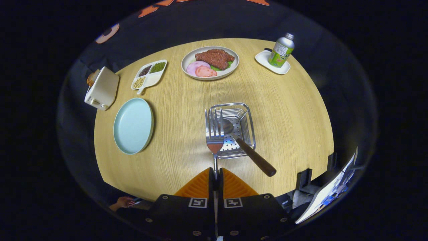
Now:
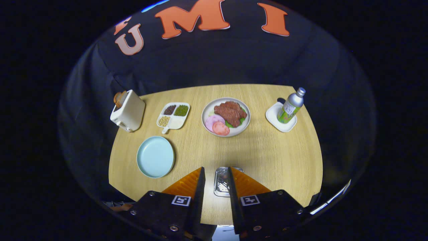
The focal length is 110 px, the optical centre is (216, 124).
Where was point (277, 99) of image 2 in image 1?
[264, 49]
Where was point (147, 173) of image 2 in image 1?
[127, 149]
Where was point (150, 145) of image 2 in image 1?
[126, 113]
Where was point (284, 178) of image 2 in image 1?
[295, 128]
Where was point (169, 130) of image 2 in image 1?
[145, 89]
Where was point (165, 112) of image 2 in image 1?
[140, 74]
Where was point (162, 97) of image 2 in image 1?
[136, 65]
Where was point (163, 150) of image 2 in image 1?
[140, 115]
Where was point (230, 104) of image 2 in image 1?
[213, 51]
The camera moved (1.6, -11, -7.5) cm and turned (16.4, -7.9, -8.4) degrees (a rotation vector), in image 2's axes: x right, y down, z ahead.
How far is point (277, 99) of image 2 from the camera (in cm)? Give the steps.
In image 1: (264, 49)
Lens distortion: too large to triangulate
Depth ≈ 46.8 cm
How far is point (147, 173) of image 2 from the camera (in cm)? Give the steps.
In image 1: (127, 149)
Lens distortion: too large to triangulate
Depth ≈ 35.5 cm
